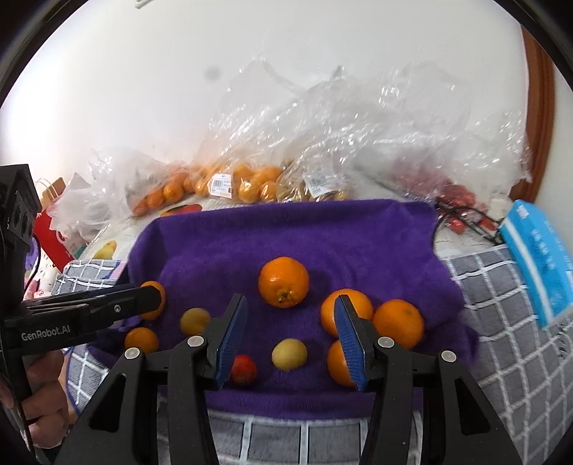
I'd like the distance from the camera to the surface at (x=428, y=218). Tell me briefly. Roughly 236 mm from the viewpoint.
What's nearer the camera in this picture, the surface at (x=452, y=177) or the surface at (x=211, y=377)? Tell me briefly. That's the surface at (x=211, y=377).
Tell me the distance from the viewpoint to the surface at (x=254, y=126). Tell me briefly. That's 302 mm.
Between the surface at (x=254, y=126) and the surface at (x=428, y=218), what's the distance? Tell me briefly. 281 mm or so.
Range to the surface at (x=234, y=152)? Tell me briefly. About 321 mm.
Estimate how far from the lens the surface at (x=295, y=185) is. Tell me briefly. That's 292 mm.
Depth to the surface at (x=431, y=300), please. Tell me briefly. 147 mm, roughly.
